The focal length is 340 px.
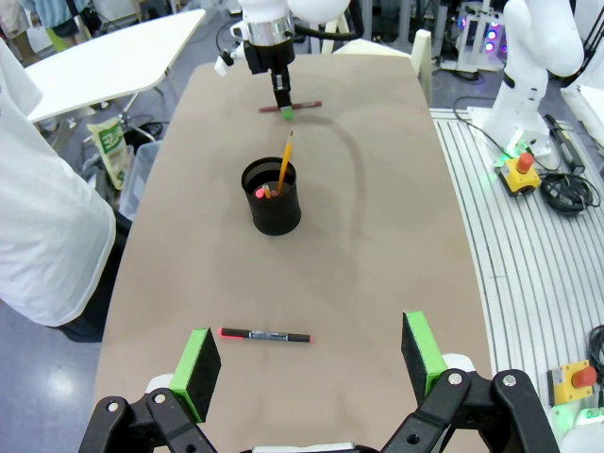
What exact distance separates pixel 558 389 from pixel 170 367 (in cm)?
67.1

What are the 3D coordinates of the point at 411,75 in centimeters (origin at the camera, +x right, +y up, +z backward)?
(27.2, 40.8, -78.7)

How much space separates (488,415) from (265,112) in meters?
0.741

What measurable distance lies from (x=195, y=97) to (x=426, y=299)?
706 millimetres

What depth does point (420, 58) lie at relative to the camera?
1047 mm

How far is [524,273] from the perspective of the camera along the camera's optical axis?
63.1 cm

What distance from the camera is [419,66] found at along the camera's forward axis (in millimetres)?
1062

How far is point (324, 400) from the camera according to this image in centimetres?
42.1

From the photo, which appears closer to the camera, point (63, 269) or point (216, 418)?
point (216, 418)

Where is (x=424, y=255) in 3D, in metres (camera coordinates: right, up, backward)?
(0.189, -0.033, -0.525)

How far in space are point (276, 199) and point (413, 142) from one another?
341mm

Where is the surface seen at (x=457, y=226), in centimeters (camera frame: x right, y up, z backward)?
(25.9, 1.5, -54.9)

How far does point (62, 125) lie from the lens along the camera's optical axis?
2414 mm

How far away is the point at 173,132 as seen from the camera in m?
0.723

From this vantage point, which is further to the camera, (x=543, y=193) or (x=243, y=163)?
(x=543, y=193)

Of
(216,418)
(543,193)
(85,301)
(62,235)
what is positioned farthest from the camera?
(543,193)

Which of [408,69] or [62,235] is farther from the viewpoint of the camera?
[408,69]

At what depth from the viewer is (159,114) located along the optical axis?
2.266 meters

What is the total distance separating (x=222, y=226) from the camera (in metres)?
0.578

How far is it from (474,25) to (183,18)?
2230mm

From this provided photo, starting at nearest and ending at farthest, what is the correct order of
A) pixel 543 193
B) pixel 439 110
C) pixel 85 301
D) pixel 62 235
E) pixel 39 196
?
pixel 39 196
pixel 62 235
pixel 85 301
pixel 543 193
pixel 439 110

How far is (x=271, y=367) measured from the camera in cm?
45.0

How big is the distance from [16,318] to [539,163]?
2.591 metres
